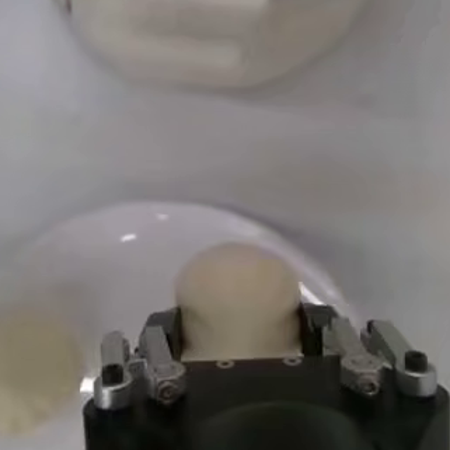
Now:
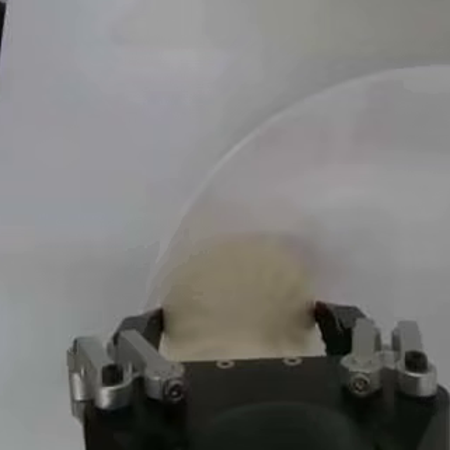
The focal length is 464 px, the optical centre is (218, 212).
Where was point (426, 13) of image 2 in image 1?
[198, 149]
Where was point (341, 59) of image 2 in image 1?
[132, 175]
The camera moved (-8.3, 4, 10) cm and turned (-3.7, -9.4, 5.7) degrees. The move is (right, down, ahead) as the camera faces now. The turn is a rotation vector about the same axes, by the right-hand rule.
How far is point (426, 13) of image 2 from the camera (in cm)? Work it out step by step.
Same point in image 1: (198, 149)
Lens distortion: small
With the camera's turn undone = (198, 149) rotated by (3.7, 9.4, -5.7) degrees = (267, 116)
Disparity in x = 267 - 426 = -159 px
Pixels from centre = 267 - 218 = 49 px
Depth = (focal length * move right - pixels from centre * move ahead) / disparity = (464 * (-8.3) - 49 * 10) / (-159) = (-3851.2 - 490) / (-159) = -4341.2 / (-159) = 27.3 cm
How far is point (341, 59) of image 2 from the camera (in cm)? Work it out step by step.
Same point in image 1: (132, 175)
Lens distortion: small
With the camera's turn undone = (132, 175) rotated by (3.7, 9.4, -5.7) degrees = (204, 150)
Disparity in x = 204 - 341 = -137 px
Pixels from centre = 204 - 218 = -14 px
Depth = (focal length * move right - pixels from centre * move ahead) / disparity = (464 * (-8.3) - (-14) * 10) / (-137) = (-3851.2 - (-140)) / (-137) = -3711.2 / (-137) = 27.1 cm
